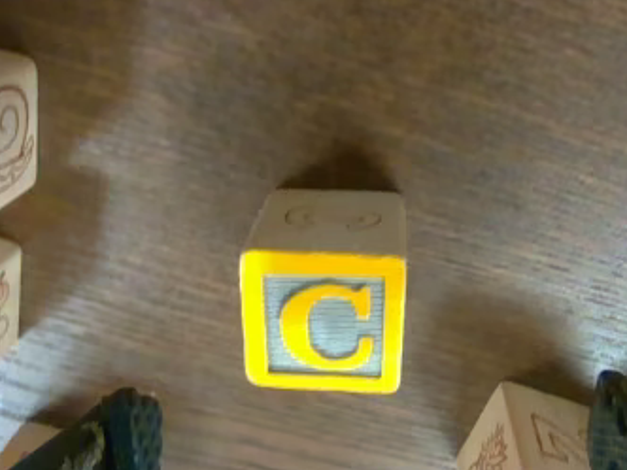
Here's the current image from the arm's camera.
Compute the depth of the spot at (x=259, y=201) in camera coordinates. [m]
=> 0.138 m.
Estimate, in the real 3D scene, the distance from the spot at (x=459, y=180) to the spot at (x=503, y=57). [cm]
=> Somewhere around 2.7 cm.
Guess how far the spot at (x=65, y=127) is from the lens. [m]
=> Somewhere near 0.136 m.
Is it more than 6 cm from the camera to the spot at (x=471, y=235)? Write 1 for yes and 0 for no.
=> 1
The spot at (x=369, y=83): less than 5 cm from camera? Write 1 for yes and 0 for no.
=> 0
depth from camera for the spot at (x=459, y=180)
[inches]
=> About 5.1 in from the camera.
